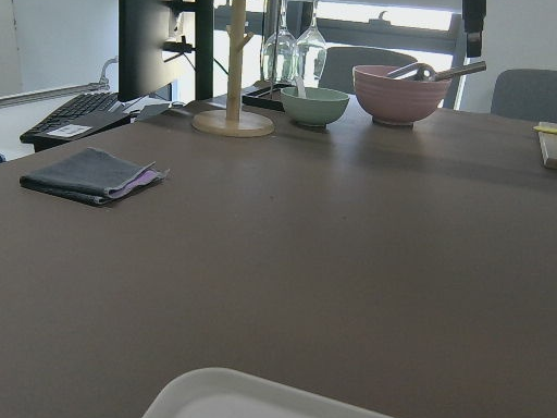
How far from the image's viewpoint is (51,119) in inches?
42.18

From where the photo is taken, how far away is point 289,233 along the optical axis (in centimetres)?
57.3

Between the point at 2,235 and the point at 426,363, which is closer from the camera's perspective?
the point at 426,363

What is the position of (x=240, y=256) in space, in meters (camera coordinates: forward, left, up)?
(0.519, 0.039, -0.049)

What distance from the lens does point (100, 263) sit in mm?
484

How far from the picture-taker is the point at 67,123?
0.992 m

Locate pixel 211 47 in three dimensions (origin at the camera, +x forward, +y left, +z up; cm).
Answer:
(109.9, 14.5, 35.1)

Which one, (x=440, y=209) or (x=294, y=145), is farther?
(x=294, y=145)

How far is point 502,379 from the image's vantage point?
1.279 feet

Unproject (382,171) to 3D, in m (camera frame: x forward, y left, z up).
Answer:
(0.782, -0.159, 0.057)

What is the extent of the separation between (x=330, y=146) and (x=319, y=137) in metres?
0.049

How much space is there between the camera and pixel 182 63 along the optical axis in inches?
44.96

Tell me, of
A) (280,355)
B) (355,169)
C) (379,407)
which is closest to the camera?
(379,407)

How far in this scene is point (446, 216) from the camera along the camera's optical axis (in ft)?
2.139

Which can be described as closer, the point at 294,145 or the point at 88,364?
the point at 88,364

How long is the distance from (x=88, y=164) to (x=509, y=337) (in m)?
0.537

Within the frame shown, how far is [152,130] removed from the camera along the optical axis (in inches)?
34.41

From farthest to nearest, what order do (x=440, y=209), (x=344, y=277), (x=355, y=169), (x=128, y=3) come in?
(x=128, y=3), (x=355, y=169), (x=440, y=209), (x=344, y=277)

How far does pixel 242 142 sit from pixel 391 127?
13.01 inches

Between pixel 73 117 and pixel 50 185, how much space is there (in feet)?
1.635

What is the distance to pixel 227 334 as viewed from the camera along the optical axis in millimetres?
408

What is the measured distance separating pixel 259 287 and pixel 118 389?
0.164m

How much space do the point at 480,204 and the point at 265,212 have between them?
0.987 feet
